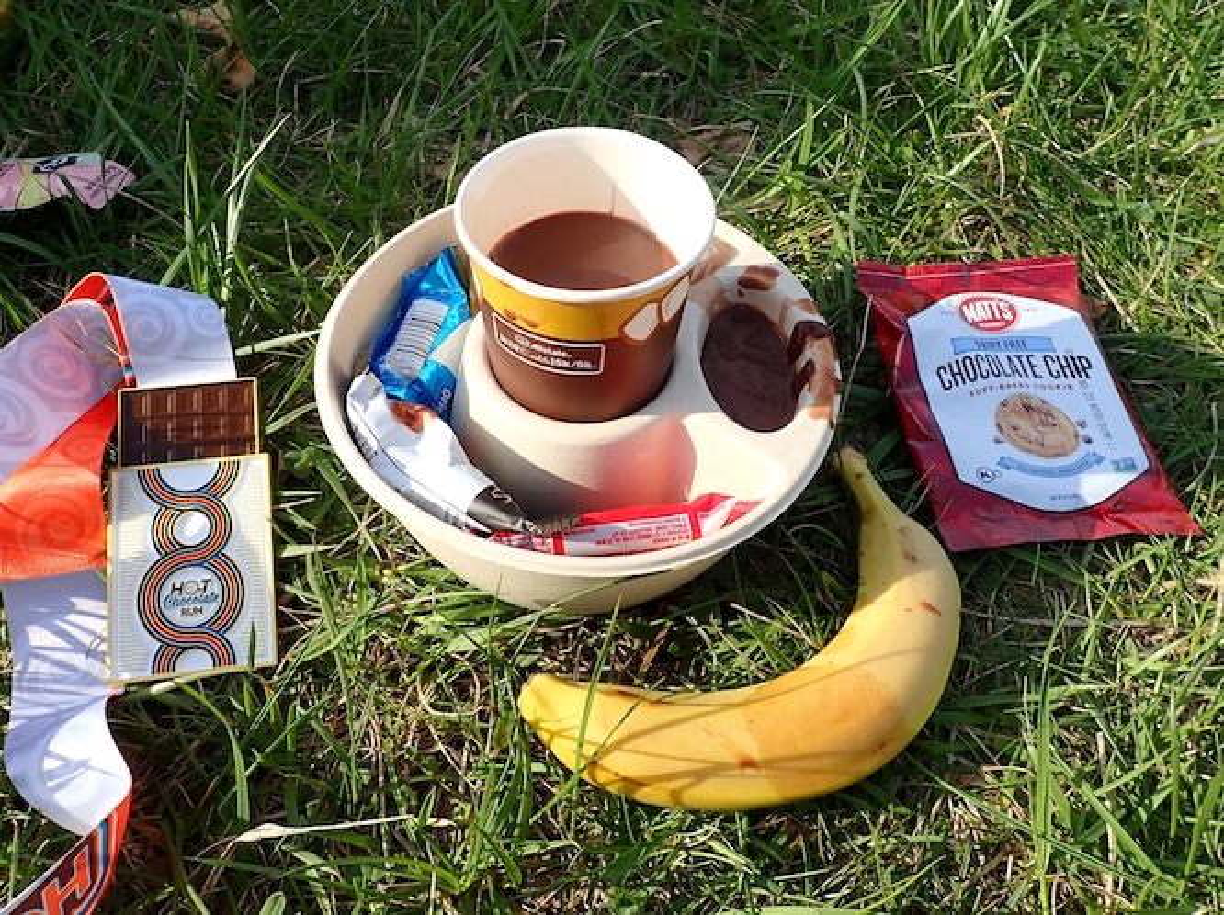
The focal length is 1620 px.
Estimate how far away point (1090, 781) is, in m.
0.621
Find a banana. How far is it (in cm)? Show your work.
Location: (780, 710)
Opposite edges: (589, 779), (960, 603)
Size in the image = √((960 − 589)² + (779 − 603)²) = 411 px
Physical size ≈ 15.0 cm
Depth = focal length × physical size ÷ size in the image = 1620 × 15.0 ÷ 411 = 59.1 cm
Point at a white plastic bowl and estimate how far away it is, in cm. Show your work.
Location: (576, 447)
Opposite edges: (315, 381), (796, 495)
Size in the image = √((796 − 315)² + (495 − 381)²) = 494 px
Physical size ≈ 18.7 cm
Depth = focal length × physical size ÷ size in the image = 1620 × 18.7 ÷ 494 = 61.3 cm
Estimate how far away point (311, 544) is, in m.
0.663
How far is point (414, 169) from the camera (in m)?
0.773
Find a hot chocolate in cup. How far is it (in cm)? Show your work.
Location: (581, 263)
Opposite edges: (574, 417), (589, 127)
Size in the image = √((589 − 574)² + (417 − 127)²) = 290 px
Physical size ≈ 10.8 cm
Depth = focal length × physical size ÷ size in the image = 1620 × 10.8 ÷ 290 = 60.3 cm
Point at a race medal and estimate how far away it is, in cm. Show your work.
Location: (188, 537)
Opposite edges: (188, 673), (192, 386)
Size in the image = √((192 − 188)² + (673 − 386)²) = 287 px
Physical size ≈ 11.7 cm
Depth = focal length × physical size ÷ size in the image = 1620 × 11.7 ÷ 287 = 66.0 cm
